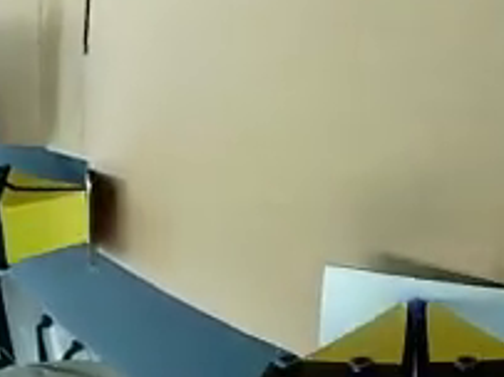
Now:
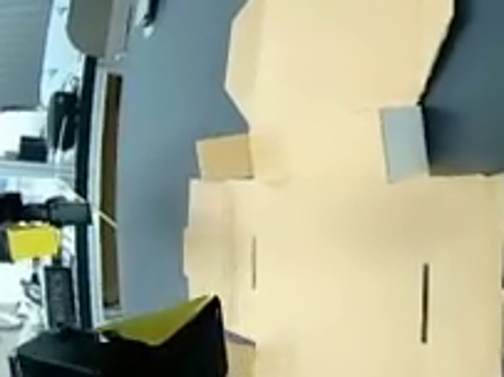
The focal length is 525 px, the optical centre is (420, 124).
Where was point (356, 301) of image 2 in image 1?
out of view
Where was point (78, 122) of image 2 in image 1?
out of view
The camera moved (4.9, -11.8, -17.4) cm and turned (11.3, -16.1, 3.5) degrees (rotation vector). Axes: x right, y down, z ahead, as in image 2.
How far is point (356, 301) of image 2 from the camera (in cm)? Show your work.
In image 1: out of view, so can't triangulate
Depth ≈ 31.1 cm
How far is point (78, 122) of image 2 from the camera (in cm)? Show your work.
In image 1: out of view, so can't triangulate
Depth ≈ 126.4 cm
